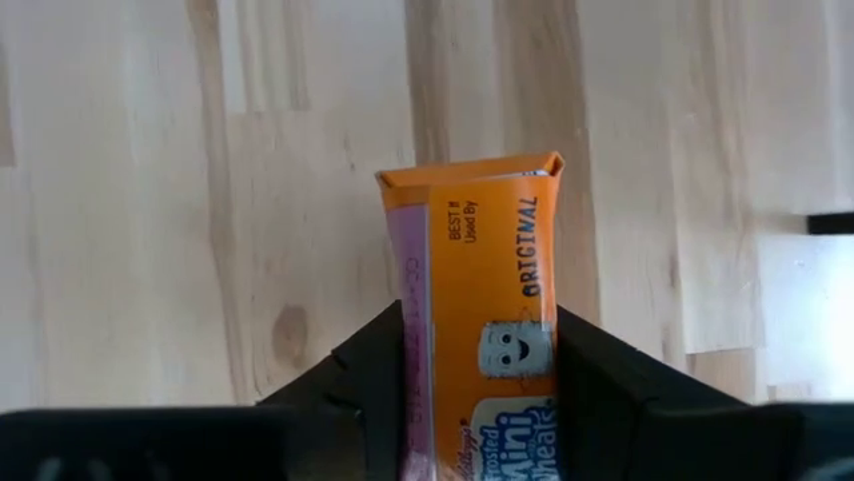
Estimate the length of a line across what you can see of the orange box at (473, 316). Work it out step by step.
Physical size ≈ 2.8 cm
Edges: (404, 318), (555, 315)
Size in pixels = √((555 - 404)² + (318 - 315)²) = 151 px
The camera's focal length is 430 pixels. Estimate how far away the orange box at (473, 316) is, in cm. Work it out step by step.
Depth = focal length × physical size / size in pixels = 430 × 2.8 / 151 = 8.0 cm
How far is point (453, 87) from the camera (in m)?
0.213
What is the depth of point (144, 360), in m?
0.202
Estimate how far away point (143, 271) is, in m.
0.202
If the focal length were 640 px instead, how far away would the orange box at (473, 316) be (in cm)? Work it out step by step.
Depth = focal length × physical size / size in pixels = 640 × 2.8 / 151 = 11.9 cm
